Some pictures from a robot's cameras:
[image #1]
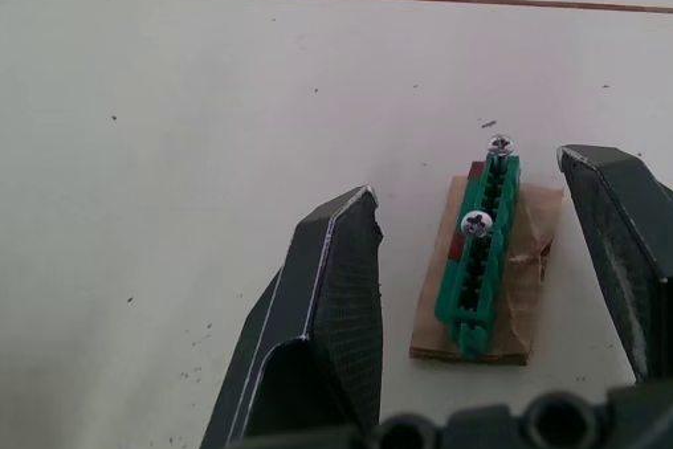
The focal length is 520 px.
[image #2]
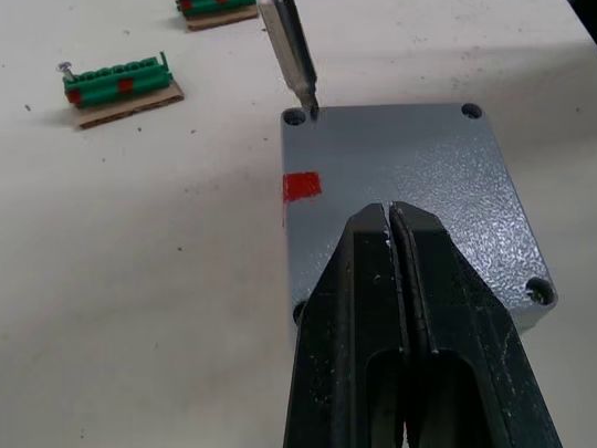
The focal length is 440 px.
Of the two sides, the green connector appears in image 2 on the left.
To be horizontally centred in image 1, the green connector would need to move left.
